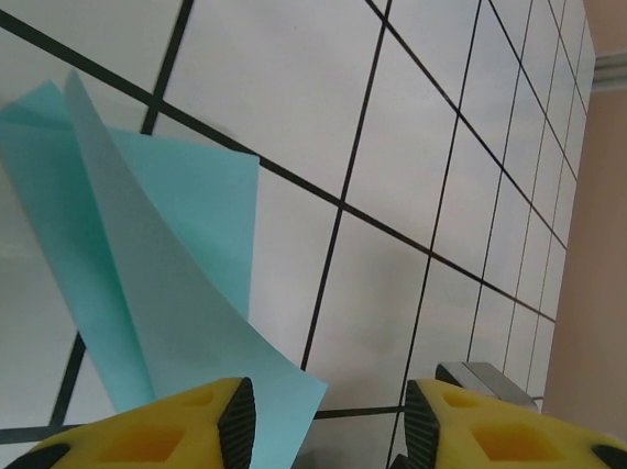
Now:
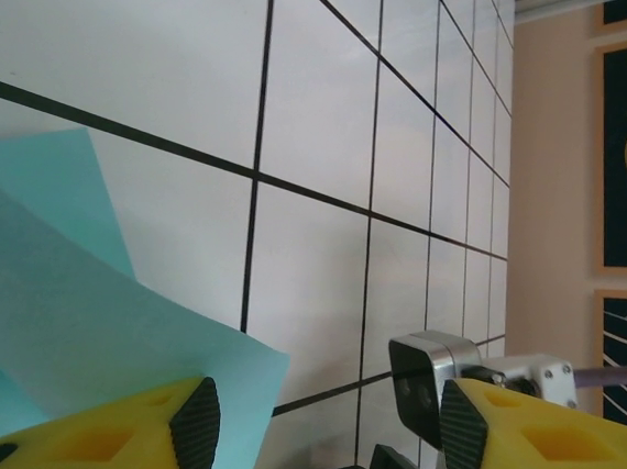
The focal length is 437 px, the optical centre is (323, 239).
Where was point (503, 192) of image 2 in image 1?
[559, 254]
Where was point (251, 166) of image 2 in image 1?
[339, 196]
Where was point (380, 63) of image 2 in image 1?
[458, 119]
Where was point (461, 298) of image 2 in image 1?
[504, 350]
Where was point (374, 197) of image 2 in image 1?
[436, 238]
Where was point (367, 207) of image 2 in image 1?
[429, 246]
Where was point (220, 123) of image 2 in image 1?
[319, 156]
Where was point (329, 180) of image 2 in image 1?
[399, 217]
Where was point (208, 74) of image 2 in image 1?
[316, 114]
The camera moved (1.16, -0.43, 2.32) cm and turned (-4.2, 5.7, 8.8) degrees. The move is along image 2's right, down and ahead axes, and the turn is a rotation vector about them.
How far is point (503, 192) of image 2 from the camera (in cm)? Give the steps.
In image 1: (559, 254)
Lens distortion: small
Without the rotation = (559, 254) rotated by (4.2, -5.7, -8.8) degrees = (503, 191)
Parallax in y = 191 − 192 = -1 px, too small to triangulate
Depth ≈ 56.4 cm
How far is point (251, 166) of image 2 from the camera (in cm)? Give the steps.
In image 1: (339, 196)
Lens distortion: small
Without the rotation = (339, 196) rotated by (4.2, -5.7, -8.8) degrees = (286, 165)
Parallax in x = 286 − 251 = 35 px
Pixels from centre = 286 − 323 = -37 px
Depth = (focal length × move right − pixels from centre × move ahead) ÷ parallax = (437 × 1.16 − (-37) × 2.32) ÷ 35 = (506.92 − (-85.84)) ÷ 35 = 592.76 ÷ 35 = 16.9 cm
